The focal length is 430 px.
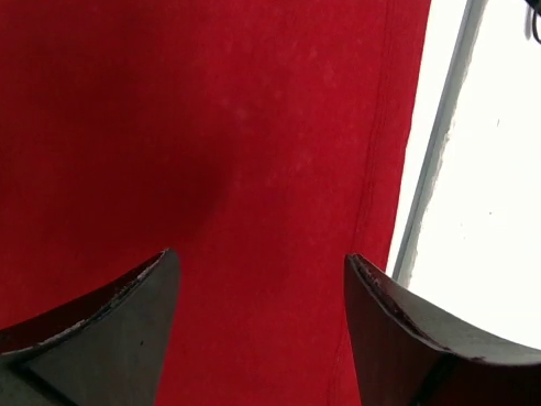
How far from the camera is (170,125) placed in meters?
0.18

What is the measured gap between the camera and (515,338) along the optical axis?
36.1cm

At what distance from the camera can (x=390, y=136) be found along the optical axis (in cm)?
25.1

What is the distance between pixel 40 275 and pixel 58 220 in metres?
0.02

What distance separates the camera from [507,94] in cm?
30.0

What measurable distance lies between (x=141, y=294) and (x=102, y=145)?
3.24 inches

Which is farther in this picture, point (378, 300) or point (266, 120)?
point (266, 120)

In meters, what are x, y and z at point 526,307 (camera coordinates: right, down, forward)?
(0.221, 0.090, 0.363)

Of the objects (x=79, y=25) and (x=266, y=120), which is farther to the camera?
(x=266, y=120)

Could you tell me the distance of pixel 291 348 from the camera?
236 millimetres

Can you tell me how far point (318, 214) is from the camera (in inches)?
9.13

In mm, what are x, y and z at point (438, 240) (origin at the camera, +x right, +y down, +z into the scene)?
(112, 25, 285)

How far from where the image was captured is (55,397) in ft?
0.23

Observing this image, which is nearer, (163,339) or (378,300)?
(378,300)

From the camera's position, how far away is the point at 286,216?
221 mm

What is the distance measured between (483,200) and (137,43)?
0.826ft

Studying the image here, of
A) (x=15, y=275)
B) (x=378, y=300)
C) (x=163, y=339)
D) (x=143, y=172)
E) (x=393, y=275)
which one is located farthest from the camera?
(x=393, y=275)

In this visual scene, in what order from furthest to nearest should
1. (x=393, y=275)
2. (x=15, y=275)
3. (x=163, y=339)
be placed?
1. (x=393, y=275)
2. (x=15, y=275)
3. (x=163, y=339)

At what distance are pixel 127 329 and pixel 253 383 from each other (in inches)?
5.68

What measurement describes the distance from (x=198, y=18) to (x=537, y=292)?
1.181 feet

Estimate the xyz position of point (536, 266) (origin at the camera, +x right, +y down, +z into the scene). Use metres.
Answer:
(0.228, 0.055, 0.362)

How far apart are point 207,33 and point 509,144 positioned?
241 mm

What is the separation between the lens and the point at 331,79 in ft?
0.73
